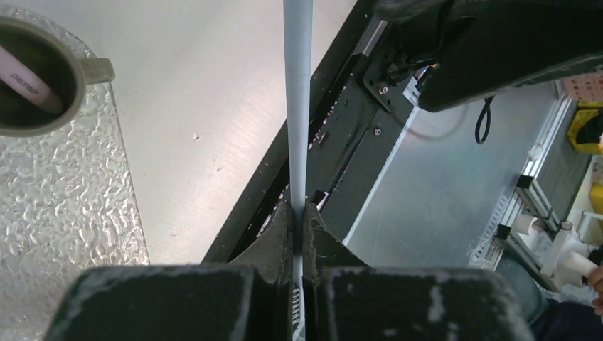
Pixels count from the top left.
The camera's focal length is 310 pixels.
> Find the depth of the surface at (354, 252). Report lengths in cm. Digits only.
41.9
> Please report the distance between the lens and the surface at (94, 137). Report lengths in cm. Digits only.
24.2
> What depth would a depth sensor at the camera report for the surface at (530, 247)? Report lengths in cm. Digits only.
72.7
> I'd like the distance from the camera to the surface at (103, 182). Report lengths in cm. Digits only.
25.0
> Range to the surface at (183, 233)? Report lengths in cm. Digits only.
29.4
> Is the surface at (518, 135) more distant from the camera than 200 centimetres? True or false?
False.
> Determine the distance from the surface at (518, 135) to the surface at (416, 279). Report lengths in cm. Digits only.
73.8
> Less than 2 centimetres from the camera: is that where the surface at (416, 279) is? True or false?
False.
